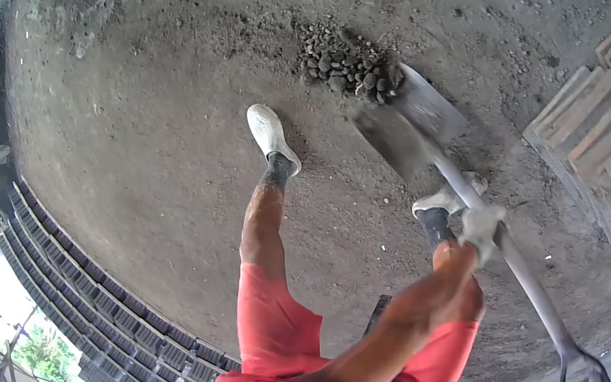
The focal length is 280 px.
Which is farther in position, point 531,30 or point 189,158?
point 189,158

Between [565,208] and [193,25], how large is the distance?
1.422m

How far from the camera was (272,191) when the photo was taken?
0.662 meters

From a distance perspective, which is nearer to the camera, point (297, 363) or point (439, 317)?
point (439, 317)

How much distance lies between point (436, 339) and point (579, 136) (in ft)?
1.823

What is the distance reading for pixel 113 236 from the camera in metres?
1.721

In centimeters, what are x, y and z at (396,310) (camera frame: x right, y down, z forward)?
(11.3, 15.5, 32.2)

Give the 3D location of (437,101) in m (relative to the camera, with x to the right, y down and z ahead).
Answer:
(0.330, -0.230, 0.630)

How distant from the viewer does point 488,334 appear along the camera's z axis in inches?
43.92

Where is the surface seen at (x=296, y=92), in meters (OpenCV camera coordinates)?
(-0.032, -0.291, 0.798)

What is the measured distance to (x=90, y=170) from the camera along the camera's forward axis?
138.3 cm

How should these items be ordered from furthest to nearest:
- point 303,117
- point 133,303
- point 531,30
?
point 133,303 > point 303,117 > point 531,30

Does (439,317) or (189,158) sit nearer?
(439,317)

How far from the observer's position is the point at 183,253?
4.808 feet

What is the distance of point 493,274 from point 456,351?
0.707 m

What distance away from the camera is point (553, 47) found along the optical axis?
0.440 metres

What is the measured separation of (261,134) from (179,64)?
0.438 metres

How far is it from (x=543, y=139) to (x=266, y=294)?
2.465 ft

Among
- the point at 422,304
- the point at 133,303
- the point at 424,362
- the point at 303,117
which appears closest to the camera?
the point at 422,304

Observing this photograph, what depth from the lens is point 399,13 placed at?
585 millimetres

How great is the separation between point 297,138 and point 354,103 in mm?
216

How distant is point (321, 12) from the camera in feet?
2.156

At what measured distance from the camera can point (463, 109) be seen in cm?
65.7
